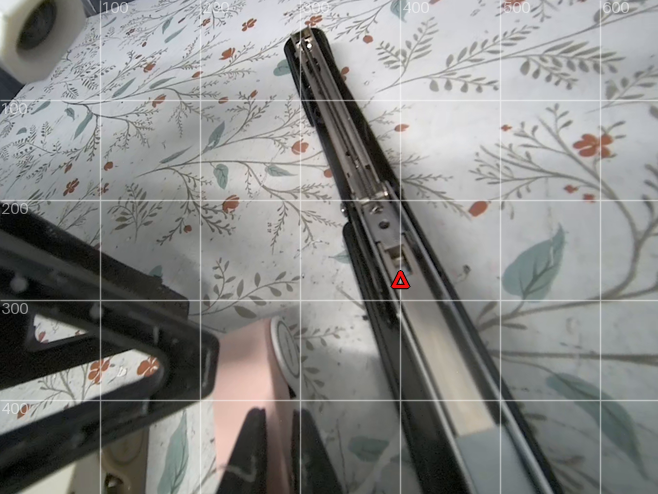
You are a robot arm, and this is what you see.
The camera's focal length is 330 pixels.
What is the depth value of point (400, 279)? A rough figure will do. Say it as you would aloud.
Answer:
one hundred eleven millimetres
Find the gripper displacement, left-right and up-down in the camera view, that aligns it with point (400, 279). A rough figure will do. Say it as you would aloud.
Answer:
forty-two millimetres to the right; twenty-six millimetres up
